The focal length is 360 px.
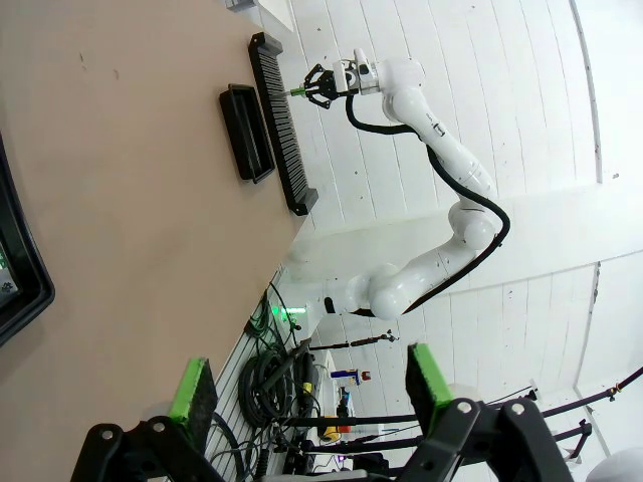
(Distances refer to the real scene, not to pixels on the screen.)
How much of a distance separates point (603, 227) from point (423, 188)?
1.322m

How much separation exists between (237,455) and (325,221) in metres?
1.683

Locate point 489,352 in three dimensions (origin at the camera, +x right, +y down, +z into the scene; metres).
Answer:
(1.278, 0.810, 2.446)

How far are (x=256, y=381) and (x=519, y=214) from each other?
1880 mm

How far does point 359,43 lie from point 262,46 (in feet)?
4.246

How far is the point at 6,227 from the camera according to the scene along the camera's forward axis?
0.609 ft

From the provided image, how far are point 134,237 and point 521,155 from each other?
2.215 m

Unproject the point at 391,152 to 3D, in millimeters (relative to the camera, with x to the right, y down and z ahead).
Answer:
(415, -541, 2036)

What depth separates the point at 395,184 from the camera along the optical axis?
82.54 inches

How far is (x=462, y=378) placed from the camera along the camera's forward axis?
2.578 metres

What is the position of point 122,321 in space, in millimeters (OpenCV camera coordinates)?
(-192, 74, 312)

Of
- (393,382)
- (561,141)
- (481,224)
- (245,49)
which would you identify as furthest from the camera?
(393,382)

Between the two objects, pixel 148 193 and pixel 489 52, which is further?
pixel 489 52

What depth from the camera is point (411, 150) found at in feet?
6.605

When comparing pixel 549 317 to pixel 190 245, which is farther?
pixel 549 317

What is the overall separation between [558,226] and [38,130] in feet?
8.126

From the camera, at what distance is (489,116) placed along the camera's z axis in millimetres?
1894

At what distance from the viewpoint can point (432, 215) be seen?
2097 millimetres

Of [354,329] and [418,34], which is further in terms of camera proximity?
[354,329]

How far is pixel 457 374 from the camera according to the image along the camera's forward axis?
256.5 cm

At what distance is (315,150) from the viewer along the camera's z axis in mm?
2098

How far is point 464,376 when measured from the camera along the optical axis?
256.5 cm

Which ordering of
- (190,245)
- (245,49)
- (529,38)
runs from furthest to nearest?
(529,38) → (245,49) → (190,245)
